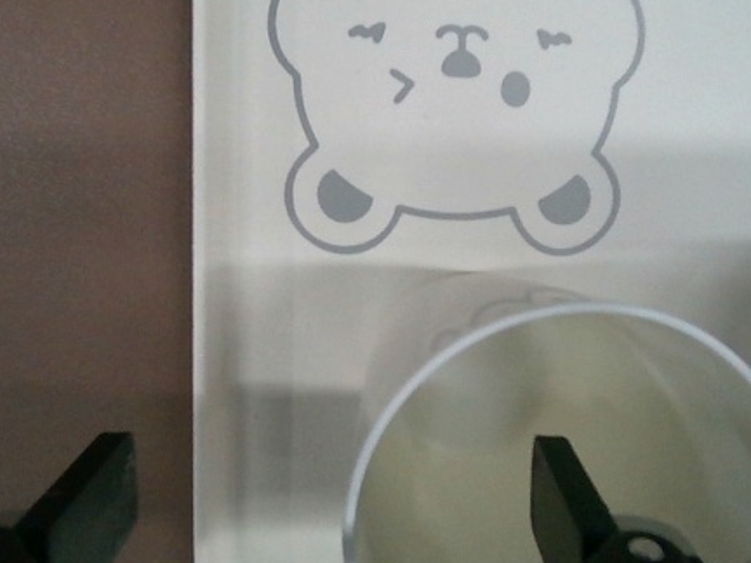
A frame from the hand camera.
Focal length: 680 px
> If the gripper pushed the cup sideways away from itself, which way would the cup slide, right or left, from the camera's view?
right
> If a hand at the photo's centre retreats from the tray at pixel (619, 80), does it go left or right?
left
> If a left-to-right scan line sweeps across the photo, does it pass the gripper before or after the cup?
before
